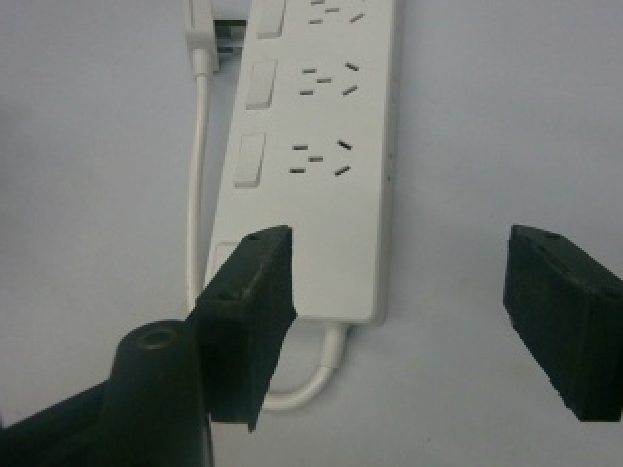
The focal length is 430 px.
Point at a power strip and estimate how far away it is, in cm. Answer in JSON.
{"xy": [308, 162], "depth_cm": 21.2}
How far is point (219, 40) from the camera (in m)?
0.258
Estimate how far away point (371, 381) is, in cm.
20.2
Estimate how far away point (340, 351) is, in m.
0.200
